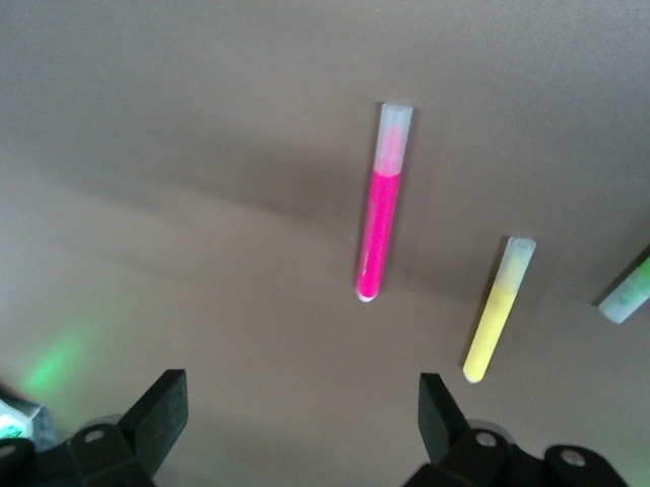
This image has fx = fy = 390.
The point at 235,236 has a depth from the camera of 11 in.
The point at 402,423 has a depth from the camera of 15 in.
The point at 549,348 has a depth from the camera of 11 in.
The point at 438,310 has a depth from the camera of 11 in.
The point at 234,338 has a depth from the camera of 13 in.
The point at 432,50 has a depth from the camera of 7 in.
